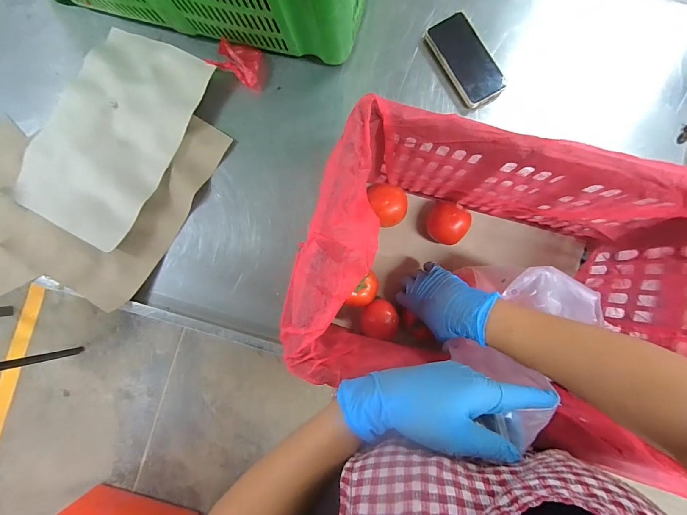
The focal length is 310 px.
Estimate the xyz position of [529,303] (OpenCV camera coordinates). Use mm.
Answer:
(212, 52, 351)

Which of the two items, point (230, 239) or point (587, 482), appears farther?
point (230, 239)

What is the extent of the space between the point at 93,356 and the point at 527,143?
1814 mm

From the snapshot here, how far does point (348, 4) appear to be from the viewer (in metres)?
0.43

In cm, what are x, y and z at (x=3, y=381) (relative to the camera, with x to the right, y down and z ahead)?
(-154.4, 56.4, 139.4)

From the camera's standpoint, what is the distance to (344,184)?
0.30m

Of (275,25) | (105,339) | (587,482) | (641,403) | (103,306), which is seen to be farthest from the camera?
(105,339)

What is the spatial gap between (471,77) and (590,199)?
11.80 inches

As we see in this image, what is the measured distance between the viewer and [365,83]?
0.55 metres

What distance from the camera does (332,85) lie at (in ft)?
1.80

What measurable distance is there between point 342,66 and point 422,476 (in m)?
0.60

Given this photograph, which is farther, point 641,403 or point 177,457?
point 177,457

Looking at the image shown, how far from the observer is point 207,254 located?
53.4 centimetres

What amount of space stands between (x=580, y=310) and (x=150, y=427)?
64.74 inches

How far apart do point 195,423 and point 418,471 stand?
1.44 metres

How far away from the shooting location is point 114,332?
1.30 m

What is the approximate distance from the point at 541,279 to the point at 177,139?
59.4 centimetres

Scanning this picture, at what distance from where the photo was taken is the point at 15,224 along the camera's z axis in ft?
1.73

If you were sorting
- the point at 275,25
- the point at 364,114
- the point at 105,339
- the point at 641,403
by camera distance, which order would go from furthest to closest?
the point at 105,339, the point at 275,25, the point at 364,114, the point at 641,403

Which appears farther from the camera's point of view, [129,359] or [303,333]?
[129,359]

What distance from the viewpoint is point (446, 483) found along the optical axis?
0.680 ft

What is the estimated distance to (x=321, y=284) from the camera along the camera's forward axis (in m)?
0.29

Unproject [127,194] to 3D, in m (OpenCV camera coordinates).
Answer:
(-0.368, -0.107, 0.523)
